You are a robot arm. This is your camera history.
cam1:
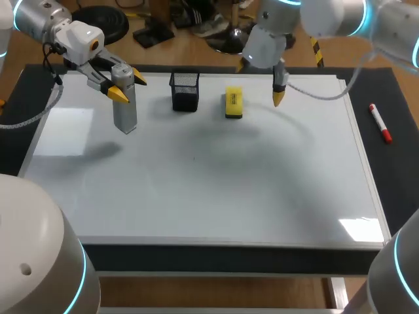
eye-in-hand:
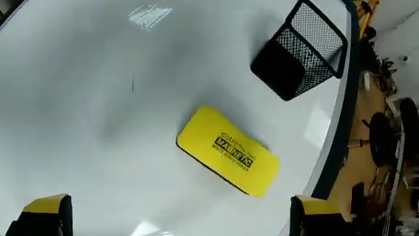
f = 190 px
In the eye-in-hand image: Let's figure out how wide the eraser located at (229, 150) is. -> 5.0 centimetres
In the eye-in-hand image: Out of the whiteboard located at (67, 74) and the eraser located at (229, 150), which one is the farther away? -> the whiteboard
